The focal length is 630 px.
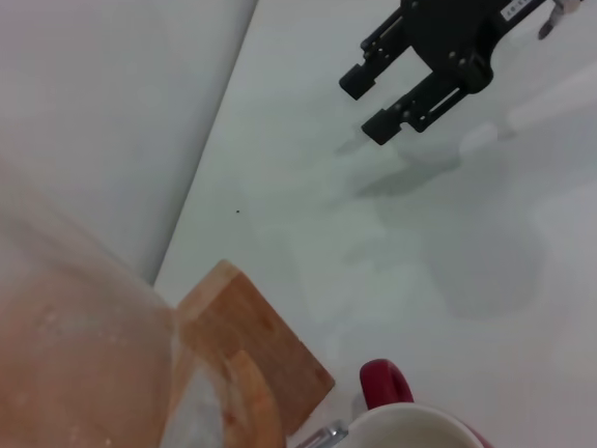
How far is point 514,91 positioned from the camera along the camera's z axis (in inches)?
18.78

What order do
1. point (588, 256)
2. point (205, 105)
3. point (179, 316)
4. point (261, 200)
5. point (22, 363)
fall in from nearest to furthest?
point (22, 363)
point (179, 316)
point (588, 256)
point (261, 200)
point (205, 105)

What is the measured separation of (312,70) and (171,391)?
1.348 feet

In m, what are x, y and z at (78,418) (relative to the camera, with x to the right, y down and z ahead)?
(-0.063, 0.056, 0.181)

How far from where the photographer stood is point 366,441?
29.1 centimetres

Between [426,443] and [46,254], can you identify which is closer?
[46,254]

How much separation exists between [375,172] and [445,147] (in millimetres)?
54

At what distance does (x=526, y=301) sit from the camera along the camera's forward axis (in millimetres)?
381

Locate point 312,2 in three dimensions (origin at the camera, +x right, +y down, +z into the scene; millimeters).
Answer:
(14, -221, 639)

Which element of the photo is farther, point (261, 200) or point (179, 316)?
point (261, 200)

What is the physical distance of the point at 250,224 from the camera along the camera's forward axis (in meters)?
0.501

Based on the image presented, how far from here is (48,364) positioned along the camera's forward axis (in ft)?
0.568

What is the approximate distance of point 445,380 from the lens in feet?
1.222

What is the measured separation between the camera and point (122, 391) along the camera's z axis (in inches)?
7.81

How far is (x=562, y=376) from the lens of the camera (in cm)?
35.0

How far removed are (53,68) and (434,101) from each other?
25.4cm

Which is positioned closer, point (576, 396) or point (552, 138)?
point (576, 396)

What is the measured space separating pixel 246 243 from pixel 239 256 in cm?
1.2

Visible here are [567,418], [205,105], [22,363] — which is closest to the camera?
[22,363]

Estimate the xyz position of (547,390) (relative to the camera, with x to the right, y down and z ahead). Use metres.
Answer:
(0.136, 0.091, 0.348)

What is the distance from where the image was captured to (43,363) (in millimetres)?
172

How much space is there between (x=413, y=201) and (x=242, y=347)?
7.69 inches

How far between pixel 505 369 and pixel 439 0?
0.690 feet
